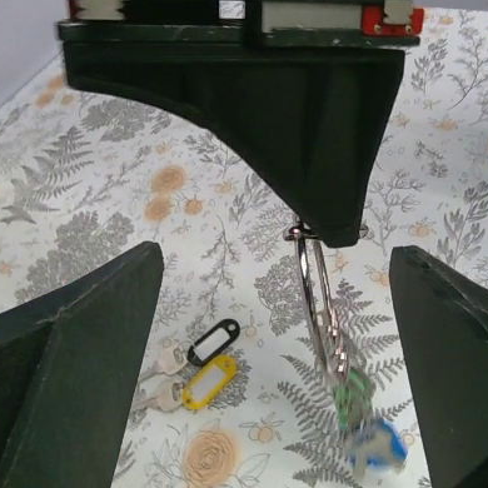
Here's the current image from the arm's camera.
Tell me how much farther the gripper must advance to line up with the yellow-tagged key located at [217, 373]. Answer in centimeters. -> 5.6 cm.
How far should the hand move laterally to line up with the yellow-tagged key located at [217, 373]? Answer in centimeters. -> Left 5.0 cm.
Tell me which way, left or right, the TCP should go for the blue-tagged key located at [381, 457]. -> Right.
